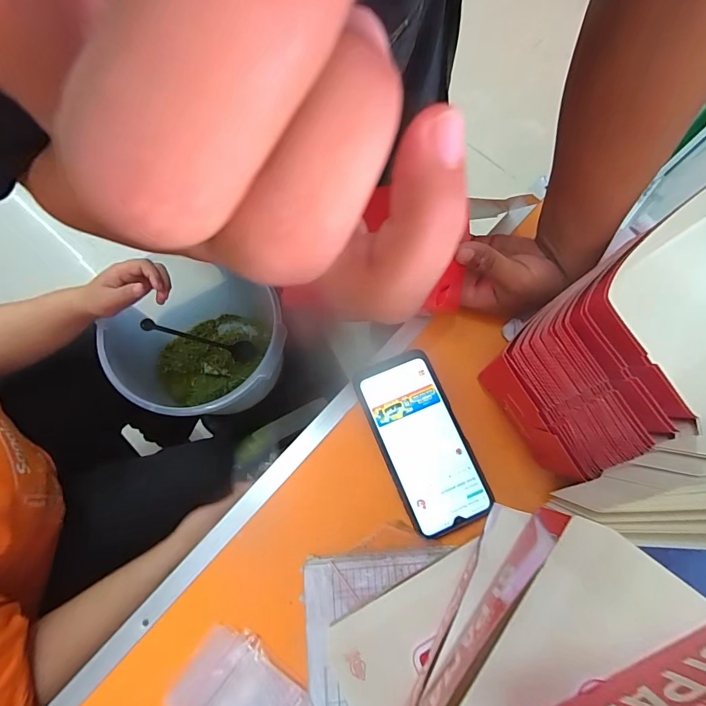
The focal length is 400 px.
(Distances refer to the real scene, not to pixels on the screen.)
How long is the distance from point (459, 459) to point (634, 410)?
143mm

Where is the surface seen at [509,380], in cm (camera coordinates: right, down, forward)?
(13.5, 2.4, 34.3)

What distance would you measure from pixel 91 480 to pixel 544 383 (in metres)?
0.782

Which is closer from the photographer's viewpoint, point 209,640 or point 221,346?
point 209,640

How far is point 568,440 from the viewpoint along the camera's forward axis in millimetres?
314

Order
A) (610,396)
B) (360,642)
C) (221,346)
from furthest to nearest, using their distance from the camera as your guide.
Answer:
(221,346) → (610,396) → (360,642)

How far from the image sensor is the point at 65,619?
42.0 cm

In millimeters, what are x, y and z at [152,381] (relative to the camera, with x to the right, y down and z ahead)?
(-311, 46, 617)

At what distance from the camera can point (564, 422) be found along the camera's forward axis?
0.316 metres

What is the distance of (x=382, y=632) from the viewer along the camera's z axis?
275 mm

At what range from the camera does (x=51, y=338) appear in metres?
0.558

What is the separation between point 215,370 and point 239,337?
0.290ft

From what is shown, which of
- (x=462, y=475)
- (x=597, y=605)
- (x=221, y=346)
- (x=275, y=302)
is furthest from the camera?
(x=221, y=346)

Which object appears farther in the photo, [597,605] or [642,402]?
[642,402]

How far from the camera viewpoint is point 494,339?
0.410 meters

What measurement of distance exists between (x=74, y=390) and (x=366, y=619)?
714 mm

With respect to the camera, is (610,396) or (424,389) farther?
(424,389)

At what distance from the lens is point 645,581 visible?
16.8 cm

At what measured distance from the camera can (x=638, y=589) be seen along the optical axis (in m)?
0.167

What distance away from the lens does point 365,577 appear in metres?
0.341

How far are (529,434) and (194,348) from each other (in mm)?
591

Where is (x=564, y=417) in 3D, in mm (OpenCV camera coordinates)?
(169, 52, 316)

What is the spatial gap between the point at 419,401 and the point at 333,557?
6.30 inches
